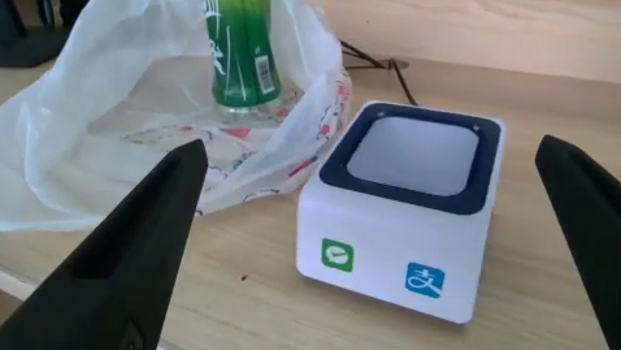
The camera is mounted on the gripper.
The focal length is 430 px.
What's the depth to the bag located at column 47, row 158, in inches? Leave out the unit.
12.1

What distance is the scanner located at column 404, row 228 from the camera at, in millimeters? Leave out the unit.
209

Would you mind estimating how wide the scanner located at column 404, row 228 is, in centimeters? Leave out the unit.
9.5

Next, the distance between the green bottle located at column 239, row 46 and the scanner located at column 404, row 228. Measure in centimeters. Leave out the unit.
27.6

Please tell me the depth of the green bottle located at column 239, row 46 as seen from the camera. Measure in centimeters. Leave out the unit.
40.5

